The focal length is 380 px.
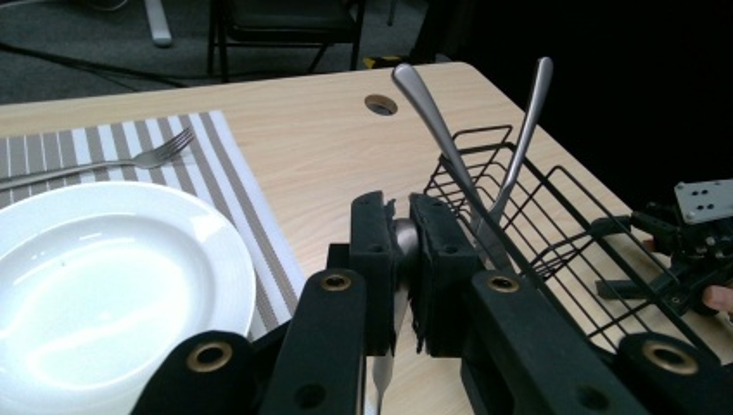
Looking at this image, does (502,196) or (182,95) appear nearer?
(502,196)

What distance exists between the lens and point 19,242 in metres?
0.27

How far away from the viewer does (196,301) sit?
28.8 cm

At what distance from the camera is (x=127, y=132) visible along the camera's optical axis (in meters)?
0.39

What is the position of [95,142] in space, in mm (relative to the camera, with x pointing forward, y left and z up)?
(376, 272, 65)

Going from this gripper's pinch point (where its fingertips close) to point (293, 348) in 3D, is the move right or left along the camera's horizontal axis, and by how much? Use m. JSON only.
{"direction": "left", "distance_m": 0.021}

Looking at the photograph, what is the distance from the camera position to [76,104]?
1.317ft

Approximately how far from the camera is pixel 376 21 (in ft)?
6.89

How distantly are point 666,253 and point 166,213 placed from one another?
517mm

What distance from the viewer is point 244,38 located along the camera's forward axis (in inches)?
40.70

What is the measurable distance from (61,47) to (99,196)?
5.033 ft

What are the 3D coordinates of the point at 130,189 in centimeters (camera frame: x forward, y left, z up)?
(30.9, 19.5, 1.5)

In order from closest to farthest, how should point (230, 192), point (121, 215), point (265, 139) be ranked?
point (121, 215), point (230, 192), point (265, 139)

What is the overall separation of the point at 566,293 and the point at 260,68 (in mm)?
1489

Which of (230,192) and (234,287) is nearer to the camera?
(234,287)

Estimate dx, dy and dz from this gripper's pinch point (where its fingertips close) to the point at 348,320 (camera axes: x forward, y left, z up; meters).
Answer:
(-0.052, 0.013, -0.012)

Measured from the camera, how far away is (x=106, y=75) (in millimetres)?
1363

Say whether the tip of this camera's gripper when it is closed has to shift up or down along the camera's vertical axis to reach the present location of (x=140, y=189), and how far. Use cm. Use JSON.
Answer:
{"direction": "up", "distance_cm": 2.1}

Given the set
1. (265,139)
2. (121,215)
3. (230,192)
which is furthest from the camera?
(265,139)

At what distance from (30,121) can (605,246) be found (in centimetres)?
53.1

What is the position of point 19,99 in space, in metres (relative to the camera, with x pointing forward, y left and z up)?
(1.199, 1.111, 0.346)

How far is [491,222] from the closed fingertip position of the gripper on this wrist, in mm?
155

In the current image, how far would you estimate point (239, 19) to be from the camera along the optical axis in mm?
1002

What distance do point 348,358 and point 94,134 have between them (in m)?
0.44

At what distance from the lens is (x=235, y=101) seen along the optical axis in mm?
465

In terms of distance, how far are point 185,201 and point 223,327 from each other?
11.6cm

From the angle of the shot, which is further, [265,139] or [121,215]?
[265,139]
